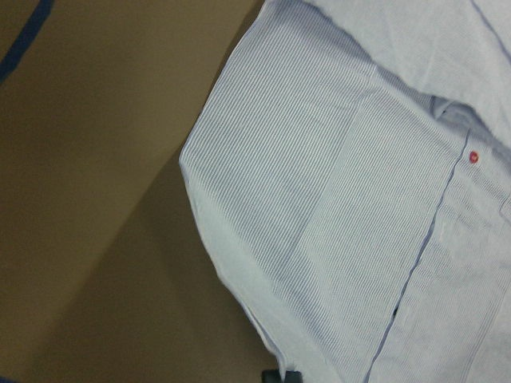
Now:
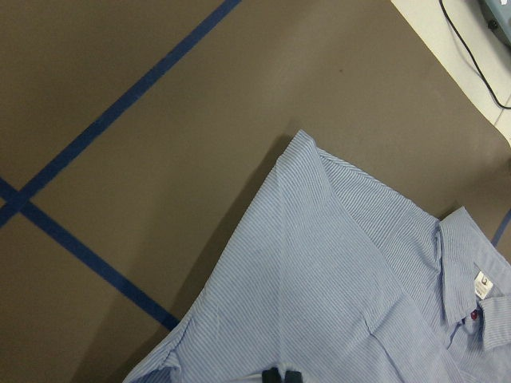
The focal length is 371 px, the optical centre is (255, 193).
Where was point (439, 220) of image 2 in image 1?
out of view
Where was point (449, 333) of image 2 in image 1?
out of view
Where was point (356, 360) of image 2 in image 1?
[441, 28]
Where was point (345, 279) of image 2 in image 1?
out of view
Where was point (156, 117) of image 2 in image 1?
out of view
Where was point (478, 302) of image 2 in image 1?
out of view
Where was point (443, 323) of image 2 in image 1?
out of view
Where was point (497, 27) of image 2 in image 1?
out of view
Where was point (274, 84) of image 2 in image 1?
out of view
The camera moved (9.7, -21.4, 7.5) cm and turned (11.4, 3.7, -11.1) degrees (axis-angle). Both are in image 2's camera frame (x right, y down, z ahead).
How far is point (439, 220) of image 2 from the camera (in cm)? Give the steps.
Same point in image 1: out of view, so can't triangulate
Depth by eye ≈ 41.4 cm
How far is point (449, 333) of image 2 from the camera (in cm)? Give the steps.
Same point in image 1: out of view, so can't triangulate
Depth by eye ≈ 40.2 cm
